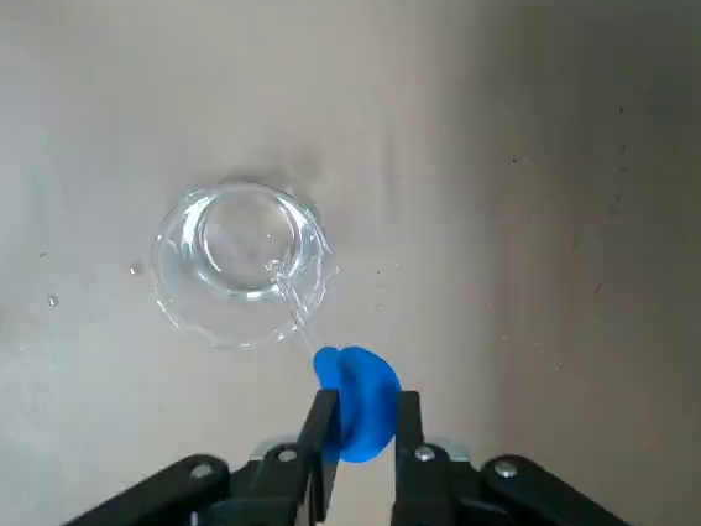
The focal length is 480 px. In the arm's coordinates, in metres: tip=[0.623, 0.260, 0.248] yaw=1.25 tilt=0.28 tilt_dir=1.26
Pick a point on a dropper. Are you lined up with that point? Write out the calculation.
Dropper: pixel (297, 306)
Where the gripper would land: (371, 413)
Offset right in the image ≈ -0.007 m
Offset up in the image ≈ -0.020 m (measured in the arm's xy plane; from this camera angle, the point appears above the landing spot)
Image right, in the arm's axes = (cos(yaw), sin(yaw)) = (cos(1.25), sin(1.25)) = (0.315, 0.949)
Image up, in the arm's axes = (-sin(yaw), cos(yaw)) = (-0.949, 0.315)
Move = offset right · image right + offset up · image up = -0.007 · (0.315, 0.949) + (-0.020) · (-0.949, 0.315) = (0.017, -0.013) m
New position = tip + move = (0.623, 0.260) + (0.017, -0.013) = (0.640, 0.247) m
Length of the move = √(0.017² + (-0.013)²) = 0.021 m
Lined up (within 0.02 m)? 0.021 ≥ 0.02, so no
